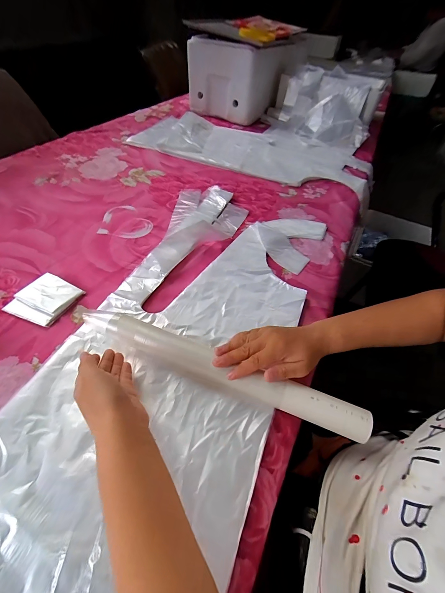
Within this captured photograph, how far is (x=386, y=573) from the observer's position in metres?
0.177

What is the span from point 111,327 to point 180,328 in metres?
0.099

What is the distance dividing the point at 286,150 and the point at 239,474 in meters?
0.920

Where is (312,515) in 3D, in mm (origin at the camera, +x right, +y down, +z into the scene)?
(106, 259, 309)

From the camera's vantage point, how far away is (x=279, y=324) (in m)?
0.435

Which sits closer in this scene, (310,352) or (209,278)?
(310,352)

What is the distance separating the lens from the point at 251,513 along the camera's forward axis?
10.98 inches

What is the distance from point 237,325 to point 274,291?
104 mm

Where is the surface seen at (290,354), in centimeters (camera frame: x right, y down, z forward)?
(8.5, 7.3, 32.9)

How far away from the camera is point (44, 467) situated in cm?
28.1

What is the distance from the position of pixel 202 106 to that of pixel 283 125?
0.331 m

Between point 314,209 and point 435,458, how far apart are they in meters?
0.594

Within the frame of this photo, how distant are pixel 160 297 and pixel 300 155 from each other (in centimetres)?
72.1

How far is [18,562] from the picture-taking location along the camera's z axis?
0.234 metres

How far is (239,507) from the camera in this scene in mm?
275

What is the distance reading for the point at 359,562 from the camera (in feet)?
0.811

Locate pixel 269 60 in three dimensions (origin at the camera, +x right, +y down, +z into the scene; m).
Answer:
(0.163, -0.826, 0.918)

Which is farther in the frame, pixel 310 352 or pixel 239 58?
pixel 239 58

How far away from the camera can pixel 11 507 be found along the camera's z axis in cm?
25.7

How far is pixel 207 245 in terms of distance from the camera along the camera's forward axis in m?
0.552

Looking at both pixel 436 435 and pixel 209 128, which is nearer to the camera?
pixel 436 435

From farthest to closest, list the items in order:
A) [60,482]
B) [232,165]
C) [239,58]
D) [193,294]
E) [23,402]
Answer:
[239,58] > [232,165] > [193,294] > [23,402] > [60,482]

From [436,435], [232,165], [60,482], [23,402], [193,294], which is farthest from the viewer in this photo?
[232,165]
